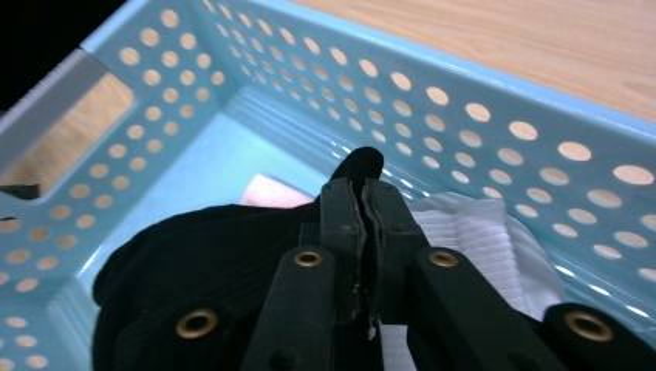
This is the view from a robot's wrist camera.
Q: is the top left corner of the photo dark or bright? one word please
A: dark
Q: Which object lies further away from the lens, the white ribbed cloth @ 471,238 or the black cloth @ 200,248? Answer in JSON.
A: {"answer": "black cloth"}
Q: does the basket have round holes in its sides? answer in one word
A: yes
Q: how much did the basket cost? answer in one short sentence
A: i can't tell what it cost from a photo.
